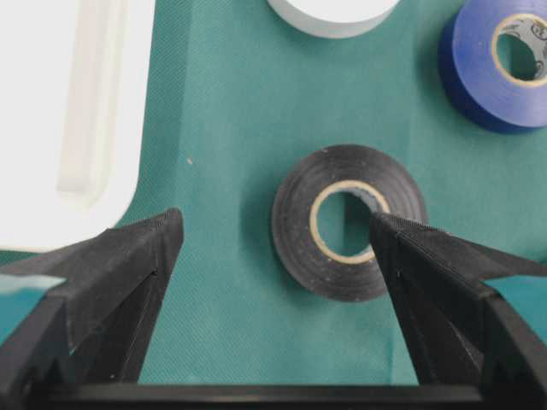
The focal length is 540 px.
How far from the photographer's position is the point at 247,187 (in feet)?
0.835

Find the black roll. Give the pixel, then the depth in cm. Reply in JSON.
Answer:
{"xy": [294, 230], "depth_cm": 23.8}

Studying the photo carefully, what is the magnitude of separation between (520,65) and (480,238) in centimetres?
9.3

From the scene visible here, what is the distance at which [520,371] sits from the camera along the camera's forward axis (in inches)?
3.10

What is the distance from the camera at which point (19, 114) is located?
245 millimetres

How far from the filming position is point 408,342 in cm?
13.2

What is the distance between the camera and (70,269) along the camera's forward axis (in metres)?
0.110

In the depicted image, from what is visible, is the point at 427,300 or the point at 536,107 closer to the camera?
the point at 427,300

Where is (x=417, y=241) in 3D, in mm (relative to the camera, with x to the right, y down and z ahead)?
(35, 9, 125)

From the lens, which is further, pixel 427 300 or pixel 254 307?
pixel 254 307

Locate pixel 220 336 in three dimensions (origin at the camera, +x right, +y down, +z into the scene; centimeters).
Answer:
(-1.9, 6.1, 24.5)

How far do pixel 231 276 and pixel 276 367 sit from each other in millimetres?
46

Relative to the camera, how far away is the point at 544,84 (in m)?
0.259

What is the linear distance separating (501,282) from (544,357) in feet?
0.083

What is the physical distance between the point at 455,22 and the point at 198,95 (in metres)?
0.128

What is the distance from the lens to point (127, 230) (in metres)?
0.145

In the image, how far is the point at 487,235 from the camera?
0.871 ft

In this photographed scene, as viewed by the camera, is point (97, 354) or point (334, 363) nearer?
point (97, 354)
